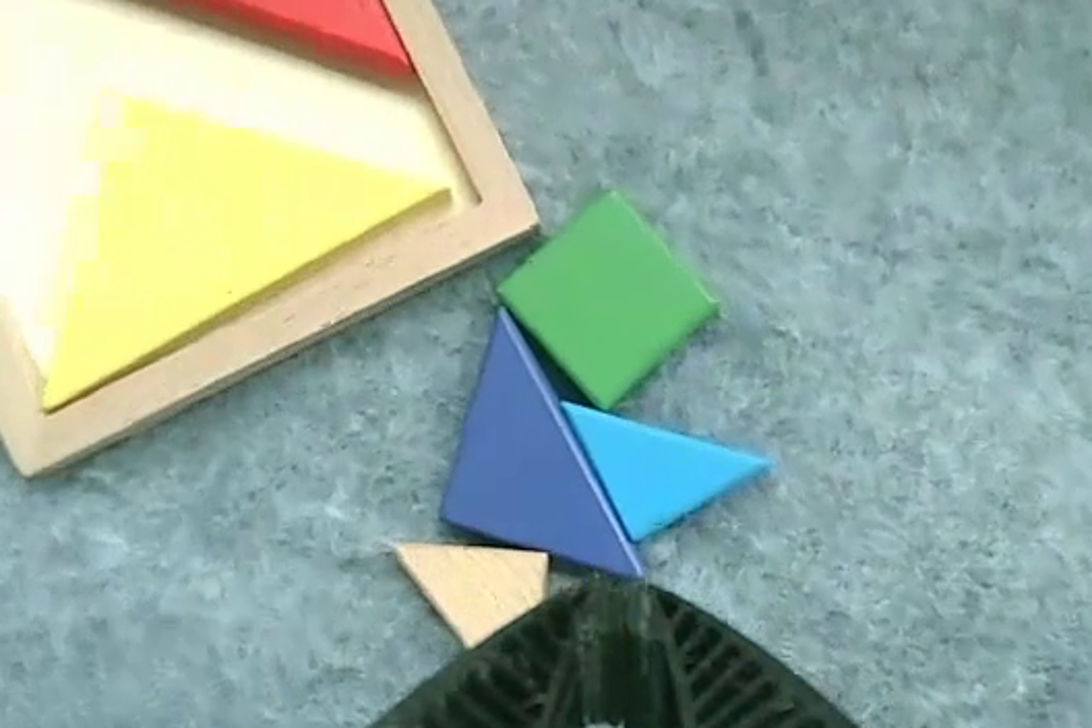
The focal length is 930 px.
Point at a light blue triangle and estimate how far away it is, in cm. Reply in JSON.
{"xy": [658, 468], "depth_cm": 19.8}
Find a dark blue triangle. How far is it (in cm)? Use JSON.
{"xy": [522, 460], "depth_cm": 19.8}
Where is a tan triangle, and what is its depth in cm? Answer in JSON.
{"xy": [474, 584], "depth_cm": 19.7}
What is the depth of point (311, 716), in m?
0.202
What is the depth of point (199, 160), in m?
0.196
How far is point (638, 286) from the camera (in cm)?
20.0
